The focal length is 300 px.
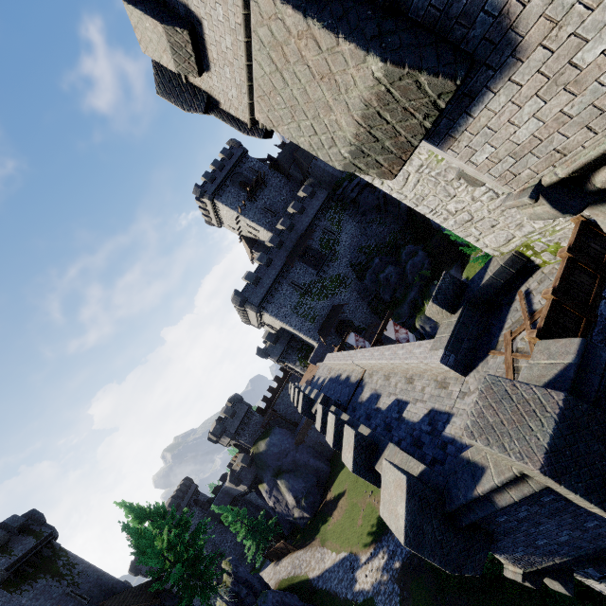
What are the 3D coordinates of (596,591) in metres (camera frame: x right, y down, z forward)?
(11.64, 11.45, 12.03)

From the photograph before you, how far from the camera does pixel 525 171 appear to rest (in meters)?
3.02

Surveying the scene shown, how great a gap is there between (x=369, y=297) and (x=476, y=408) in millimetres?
36201

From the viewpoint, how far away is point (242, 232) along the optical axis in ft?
178

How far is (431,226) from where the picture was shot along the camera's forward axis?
4034 cm

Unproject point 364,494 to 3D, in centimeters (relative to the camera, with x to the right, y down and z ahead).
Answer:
(634, 1991, 3147)

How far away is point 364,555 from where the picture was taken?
26203 millimetres

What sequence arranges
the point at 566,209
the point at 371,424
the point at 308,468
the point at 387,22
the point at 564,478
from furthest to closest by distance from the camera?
the point at 308,468 > the point at 371,424 > the point at 564,478 > the point at 566,209 > the point at 387,22

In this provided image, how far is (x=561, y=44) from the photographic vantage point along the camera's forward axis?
2.11 meters

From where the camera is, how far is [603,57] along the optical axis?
6.76 ft

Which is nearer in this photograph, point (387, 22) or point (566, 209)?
point (387, 22)

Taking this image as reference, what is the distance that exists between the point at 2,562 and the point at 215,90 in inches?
1490

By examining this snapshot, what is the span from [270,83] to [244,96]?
7405 mm

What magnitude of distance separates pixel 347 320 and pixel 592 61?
130 feet

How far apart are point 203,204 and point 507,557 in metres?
52.5

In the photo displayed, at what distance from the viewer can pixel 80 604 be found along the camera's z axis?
25.2 m

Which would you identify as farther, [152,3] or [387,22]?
[152,3]

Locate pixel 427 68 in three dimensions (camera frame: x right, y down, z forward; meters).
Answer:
(0.96, -1.81, 2.34)

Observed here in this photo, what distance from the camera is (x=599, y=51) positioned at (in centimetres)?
205

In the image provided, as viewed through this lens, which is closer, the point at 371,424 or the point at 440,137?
the point at 440,137

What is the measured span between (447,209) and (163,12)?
9356 millimetres

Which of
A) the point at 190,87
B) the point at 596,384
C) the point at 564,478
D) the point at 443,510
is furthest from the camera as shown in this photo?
the point at 190,87

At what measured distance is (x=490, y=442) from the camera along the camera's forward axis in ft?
17.4
